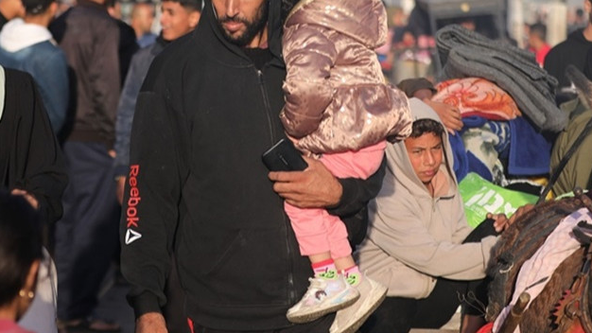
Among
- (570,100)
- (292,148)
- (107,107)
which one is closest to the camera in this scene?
(292,148)

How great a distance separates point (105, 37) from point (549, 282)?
5.42m

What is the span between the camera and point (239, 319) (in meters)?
4.74

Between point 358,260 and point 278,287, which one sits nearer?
point 278,287

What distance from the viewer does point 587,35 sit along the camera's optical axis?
1041 cm

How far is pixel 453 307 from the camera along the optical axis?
6.60 metres

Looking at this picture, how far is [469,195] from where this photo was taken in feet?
22.9

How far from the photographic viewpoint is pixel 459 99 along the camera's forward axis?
7610 mm

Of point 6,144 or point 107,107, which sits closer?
point 6,144

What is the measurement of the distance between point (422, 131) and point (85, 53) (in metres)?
4.43

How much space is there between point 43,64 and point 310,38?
4.51 metres

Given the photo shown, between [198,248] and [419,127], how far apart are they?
1724 mm

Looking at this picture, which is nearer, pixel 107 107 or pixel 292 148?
pixel 292 148

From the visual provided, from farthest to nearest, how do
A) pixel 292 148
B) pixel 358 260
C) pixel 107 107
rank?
pixel 107 107 > pixel 358 260 > pixel 292 148

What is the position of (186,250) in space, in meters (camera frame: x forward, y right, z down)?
(4.86, -0.35, 0.27)

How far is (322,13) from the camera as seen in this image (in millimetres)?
4720

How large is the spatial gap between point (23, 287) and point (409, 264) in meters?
3.29

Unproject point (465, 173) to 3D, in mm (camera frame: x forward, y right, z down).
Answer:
(7405, 828, 34)

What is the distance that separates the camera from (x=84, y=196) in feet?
34.1

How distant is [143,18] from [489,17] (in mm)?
15458

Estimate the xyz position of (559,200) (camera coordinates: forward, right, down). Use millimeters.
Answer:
(6339, 1098, 140)

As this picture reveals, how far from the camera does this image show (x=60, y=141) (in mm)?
9828

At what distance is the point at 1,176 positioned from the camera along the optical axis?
5016 mm
